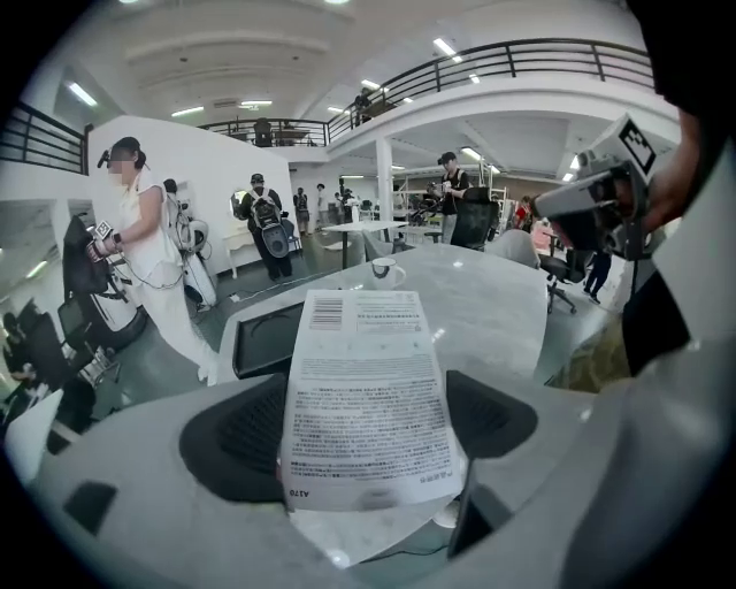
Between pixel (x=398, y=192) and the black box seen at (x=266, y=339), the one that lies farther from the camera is pixel (x=398, y=192).
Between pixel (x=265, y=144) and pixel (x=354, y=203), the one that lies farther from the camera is pixel (x=265, y=144).
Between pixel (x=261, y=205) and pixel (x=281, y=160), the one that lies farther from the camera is pixel (x=281, y=160).
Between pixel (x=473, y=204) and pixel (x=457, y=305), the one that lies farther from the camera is pixel (x=473, y=204).
